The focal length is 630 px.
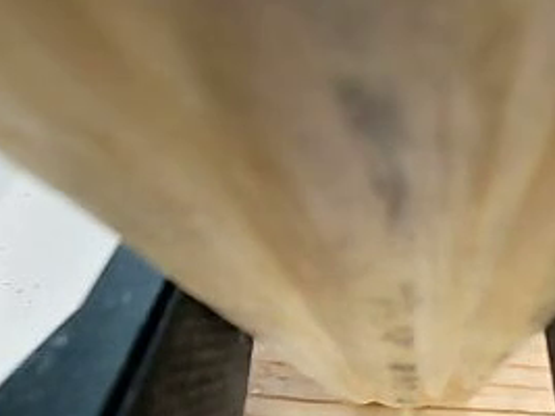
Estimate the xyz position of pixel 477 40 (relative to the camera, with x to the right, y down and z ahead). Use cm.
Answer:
(1.3, -1.1, 3.9)

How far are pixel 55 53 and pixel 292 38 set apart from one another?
0.02 m

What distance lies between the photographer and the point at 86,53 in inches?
1.79

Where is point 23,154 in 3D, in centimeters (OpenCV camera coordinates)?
(-1.9, -0.4, 5.6)

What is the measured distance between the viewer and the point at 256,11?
0.133 ft

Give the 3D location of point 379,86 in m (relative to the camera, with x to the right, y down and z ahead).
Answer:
(0.007, -0.009, 0.044)

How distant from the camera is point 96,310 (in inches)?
2.87

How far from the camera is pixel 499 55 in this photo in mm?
40

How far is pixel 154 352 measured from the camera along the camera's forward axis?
0.07 m

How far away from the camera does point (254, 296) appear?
0.241 ft

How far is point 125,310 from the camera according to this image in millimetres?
72

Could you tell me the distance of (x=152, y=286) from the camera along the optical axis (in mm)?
74

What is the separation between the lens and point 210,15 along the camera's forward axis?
4.1 centimetres
